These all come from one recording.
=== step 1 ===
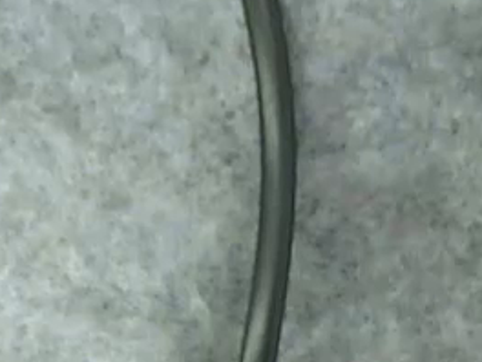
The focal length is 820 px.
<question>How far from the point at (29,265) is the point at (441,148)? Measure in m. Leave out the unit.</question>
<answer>0.062</answer>
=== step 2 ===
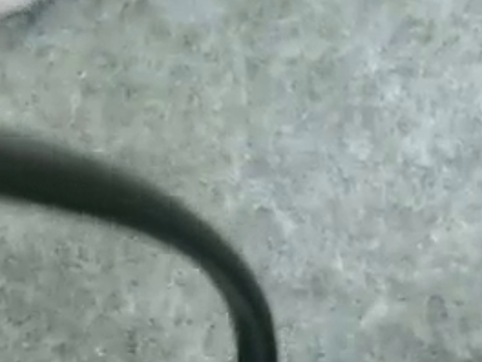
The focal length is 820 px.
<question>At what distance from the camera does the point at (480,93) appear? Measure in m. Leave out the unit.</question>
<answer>0.190</answer>
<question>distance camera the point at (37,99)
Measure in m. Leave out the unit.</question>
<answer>0.206</answer>
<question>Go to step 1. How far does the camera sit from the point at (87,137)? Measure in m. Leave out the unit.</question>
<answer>0.122</answer>
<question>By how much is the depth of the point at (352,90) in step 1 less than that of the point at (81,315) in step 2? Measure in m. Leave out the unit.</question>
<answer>0.072</answer>
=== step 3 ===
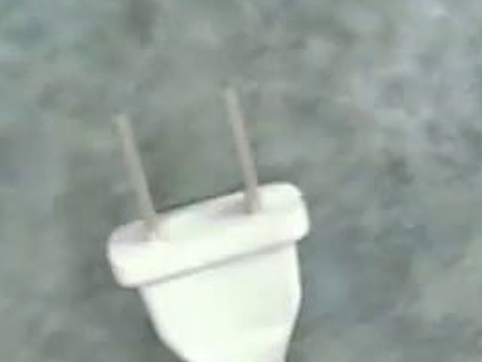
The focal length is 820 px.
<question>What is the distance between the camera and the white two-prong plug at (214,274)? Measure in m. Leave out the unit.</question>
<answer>0.098</answer>
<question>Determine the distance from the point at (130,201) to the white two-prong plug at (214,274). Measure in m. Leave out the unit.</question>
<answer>0.017</answer>
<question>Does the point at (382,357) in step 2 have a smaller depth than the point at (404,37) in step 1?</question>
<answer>No.</answer>
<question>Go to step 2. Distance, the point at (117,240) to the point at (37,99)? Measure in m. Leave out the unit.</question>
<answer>0.040</answer>
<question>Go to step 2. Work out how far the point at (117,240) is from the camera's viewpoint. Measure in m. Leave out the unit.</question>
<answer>0.193</answer>
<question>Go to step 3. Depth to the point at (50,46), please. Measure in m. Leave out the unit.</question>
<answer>0.102</answer>
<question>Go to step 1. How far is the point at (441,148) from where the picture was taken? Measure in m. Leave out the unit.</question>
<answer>0.117</answer>
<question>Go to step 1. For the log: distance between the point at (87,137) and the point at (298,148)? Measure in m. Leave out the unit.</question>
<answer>0.030</answer>
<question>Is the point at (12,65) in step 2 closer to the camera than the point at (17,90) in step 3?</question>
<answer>No.</answer>
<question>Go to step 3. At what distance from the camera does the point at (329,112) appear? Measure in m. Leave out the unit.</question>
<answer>0.112</answer>
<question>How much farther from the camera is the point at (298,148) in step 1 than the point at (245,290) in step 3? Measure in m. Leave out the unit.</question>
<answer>0.020</answer>
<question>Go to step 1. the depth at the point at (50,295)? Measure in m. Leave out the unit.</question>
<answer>0.124</answer>
